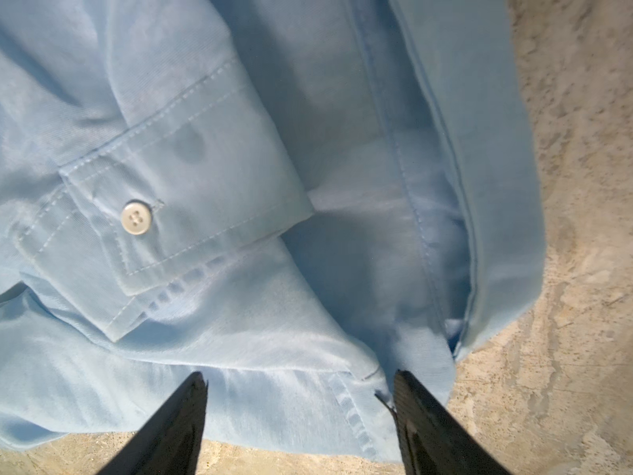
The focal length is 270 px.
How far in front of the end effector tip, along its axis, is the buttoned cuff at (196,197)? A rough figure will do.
About 3 cm
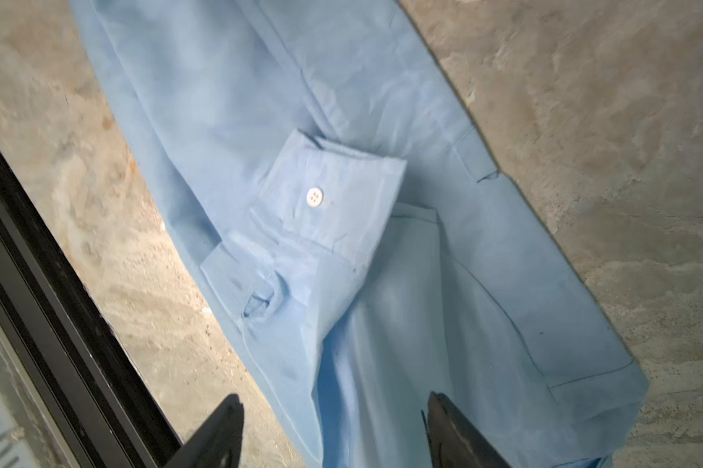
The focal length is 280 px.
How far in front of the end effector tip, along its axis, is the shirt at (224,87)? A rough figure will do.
About 19 cm
